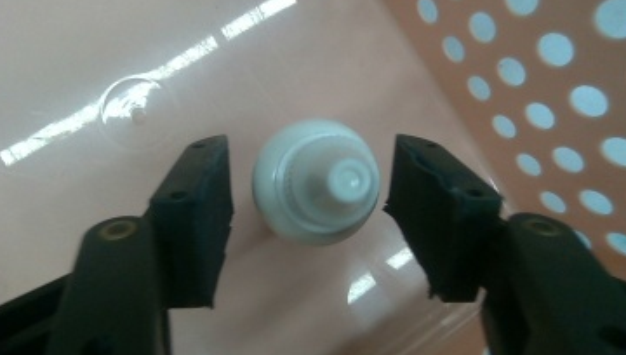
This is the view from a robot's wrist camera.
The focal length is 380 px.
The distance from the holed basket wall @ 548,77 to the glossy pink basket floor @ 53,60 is 15.6 cm.
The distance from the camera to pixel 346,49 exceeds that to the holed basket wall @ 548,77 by 4.0 cm.
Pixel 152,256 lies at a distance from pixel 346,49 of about 10.6 cm.
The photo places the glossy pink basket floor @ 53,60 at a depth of 12.9 cm.
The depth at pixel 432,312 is 14.5 cm.
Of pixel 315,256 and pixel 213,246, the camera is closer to pixel 213,246.
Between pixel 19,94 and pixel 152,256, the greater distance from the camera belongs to pixel 19,94.
